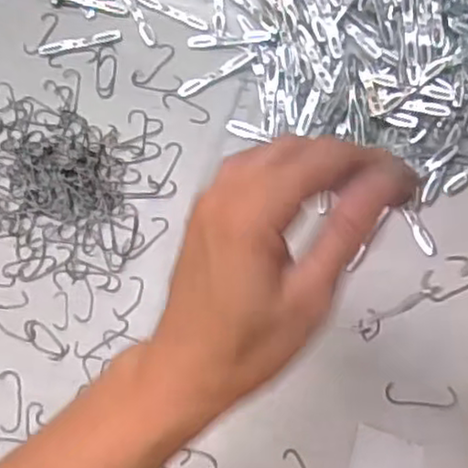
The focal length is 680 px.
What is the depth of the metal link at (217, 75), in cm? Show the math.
Opposite edges: (178, 94), (256, 54)
Real span ≈ 7.2 cm
Span in pixels = √((256 - 178)² + (94 - 54)²) = 88 px
Depth = focal length · real span / span in pixels = 680 · 7.2 / 88 = 55.6 cm
